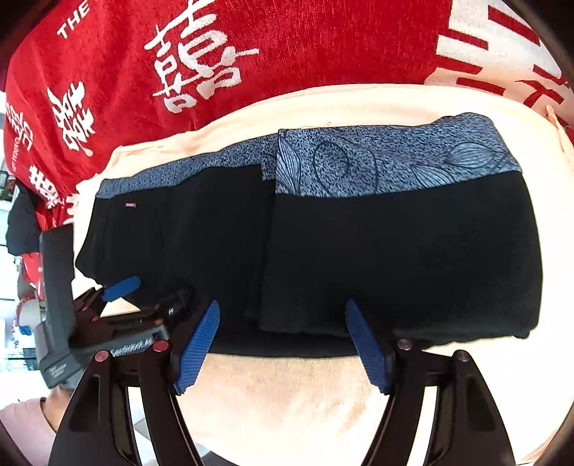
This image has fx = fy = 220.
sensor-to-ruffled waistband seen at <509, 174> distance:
Not in view.
camera range to the spot at <356, 123>:
18 centimetres.
can see the speckled blue waistband:
Yes.
depth to the spot at <335, 340>:
13 centimetres.
